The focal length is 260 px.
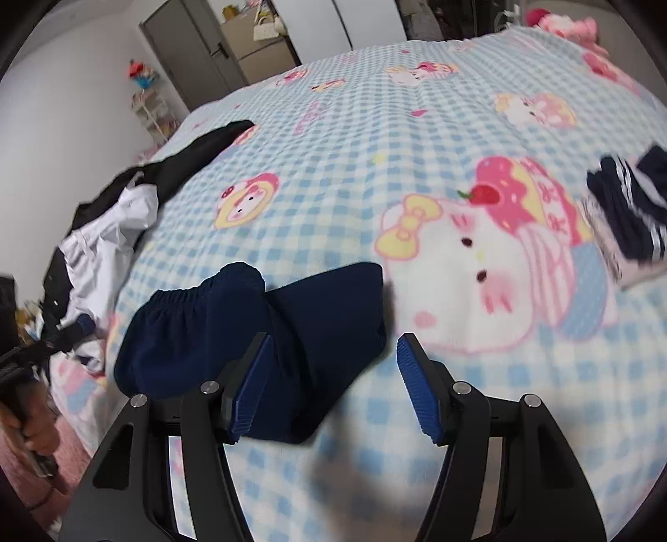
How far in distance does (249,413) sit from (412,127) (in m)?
0.378

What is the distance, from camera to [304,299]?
16.9 centimetres

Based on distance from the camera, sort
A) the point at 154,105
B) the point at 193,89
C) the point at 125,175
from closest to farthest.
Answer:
the point at 125,175 → the point at 154,105 → the point at 193,89

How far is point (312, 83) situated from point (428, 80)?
0.460 metres

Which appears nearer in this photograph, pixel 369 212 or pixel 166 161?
pixel 369 212

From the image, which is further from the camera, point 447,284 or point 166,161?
point 166,161

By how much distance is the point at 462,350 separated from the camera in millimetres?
132

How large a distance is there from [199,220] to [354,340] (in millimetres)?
321

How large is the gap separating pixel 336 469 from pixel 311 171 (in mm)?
317

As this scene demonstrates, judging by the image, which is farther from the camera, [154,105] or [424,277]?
[154,105]

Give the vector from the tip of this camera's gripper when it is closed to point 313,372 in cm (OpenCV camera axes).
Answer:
(-1.2, 2.2, 1.3)

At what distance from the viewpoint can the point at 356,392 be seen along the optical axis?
0.137 m

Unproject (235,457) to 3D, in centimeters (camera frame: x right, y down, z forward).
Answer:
(-7.0, 13.3, 14.0)

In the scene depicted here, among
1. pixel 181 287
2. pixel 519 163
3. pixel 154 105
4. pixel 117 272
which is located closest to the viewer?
pixel 519 163

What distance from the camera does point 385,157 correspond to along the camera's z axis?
0.927 ft

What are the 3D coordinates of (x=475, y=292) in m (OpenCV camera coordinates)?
(0.097, 0.013, 0.156)

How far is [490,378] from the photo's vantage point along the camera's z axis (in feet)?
0.379

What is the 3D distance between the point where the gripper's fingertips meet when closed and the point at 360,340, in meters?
0.023

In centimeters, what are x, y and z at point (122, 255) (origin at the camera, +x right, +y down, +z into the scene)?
(-36.7, -2.9, 34.0)

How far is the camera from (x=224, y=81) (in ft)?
6.310

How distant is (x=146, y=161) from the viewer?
168.5cm

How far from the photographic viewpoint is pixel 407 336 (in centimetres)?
11.2

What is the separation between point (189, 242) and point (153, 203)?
22.1 centimetres

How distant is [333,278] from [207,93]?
9.882ft

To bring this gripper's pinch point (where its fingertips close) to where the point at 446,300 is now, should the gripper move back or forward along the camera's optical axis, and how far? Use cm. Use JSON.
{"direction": "forward", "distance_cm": 3.0}

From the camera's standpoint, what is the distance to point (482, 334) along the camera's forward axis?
0.135 meters

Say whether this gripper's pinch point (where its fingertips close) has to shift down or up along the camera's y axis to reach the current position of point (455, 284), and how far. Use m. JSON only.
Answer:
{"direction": "up", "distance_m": 0.028}
